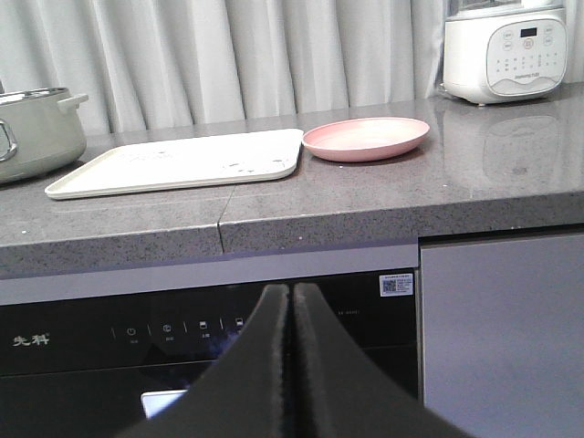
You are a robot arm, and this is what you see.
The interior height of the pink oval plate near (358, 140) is 2 cm.
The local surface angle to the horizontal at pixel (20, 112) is 85°.
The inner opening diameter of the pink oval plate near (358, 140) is 19 cm.
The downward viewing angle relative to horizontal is 24°.
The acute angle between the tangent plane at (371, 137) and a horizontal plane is 6°.
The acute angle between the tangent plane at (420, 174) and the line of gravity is 90°.
